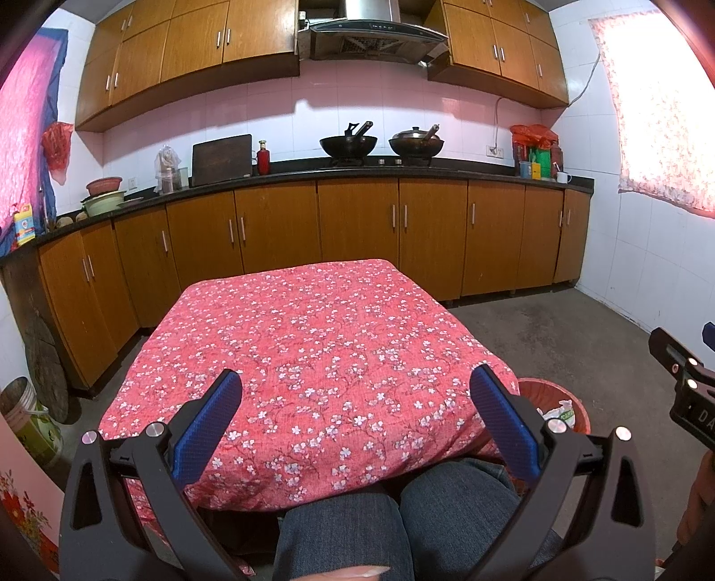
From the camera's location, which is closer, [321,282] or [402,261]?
[321,282]

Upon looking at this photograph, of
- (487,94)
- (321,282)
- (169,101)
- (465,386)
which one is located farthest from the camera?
(487,94)

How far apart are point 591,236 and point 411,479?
2174 millimetres

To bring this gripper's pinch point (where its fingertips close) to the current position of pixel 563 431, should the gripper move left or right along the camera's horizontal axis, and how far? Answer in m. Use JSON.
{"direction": "right", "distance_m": 0.064}

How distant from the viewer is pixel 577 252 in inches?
61.26

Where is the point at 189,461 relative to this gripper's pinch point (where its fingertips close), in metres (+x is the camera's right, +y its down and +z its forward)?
(-0.054, 0.020, -0.067)

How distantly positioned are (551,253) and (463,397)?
1.75m

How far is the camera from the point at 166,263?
1.16m

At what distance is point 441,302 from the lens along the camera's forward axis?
5.090ft

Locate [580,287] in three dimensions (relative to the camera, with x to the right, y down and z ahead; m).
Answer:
(1.765, -0.024, 1.649)

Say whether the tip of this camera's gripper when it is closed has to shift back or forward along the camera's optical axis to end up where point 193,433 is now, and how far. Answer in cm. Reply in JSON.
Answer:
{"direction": "back", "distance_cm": 6.1}

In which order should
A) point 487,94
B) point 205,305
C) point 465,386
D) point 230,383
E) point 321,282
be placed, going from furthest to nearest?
1. point 487,94
2. point 321,282
3. point 205,305
4. point 465,386
5. point 230,383

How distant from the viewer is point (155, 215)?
3.491 ft

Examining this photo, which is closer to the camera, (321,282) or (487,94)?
(321,282)

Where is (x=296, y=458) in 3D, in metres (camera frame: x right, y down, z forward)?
(-0.060, 0.164, 0.229)

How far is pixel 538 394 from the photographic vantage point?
1.871 ft

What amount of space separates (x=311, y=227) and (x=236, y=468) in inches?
44.52

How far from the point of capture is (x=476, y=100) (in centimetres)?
159.0

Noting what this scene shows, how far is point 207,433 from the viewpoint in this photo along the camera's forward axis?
0.08m

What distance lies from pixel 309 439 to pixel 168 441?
0.21m

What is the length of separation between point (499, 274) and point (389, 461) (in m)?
1.54

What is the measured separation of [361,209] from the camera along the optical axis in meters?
1.25

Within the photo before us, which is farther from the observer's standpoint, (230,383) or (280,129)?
(280,129)

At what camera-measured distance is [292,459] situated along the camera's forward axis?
22.8 centimetres

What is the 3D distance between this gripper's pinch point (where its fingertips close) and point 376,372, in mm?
218

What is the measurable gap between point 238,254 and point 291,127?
0.94 meters

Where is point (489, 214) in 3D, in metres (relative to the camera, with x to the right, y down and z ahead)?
(0.723, -0.416, 1.350)
